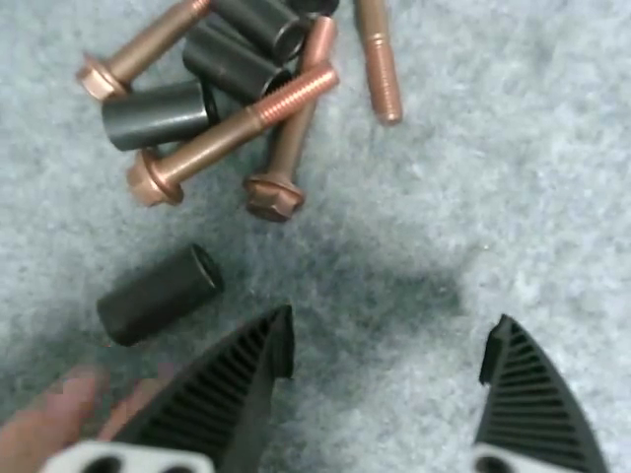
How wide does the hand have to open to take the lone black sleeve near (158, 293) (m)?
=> 0.018 m
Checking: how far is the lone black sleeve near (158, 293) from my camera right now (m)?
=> 0.133 m
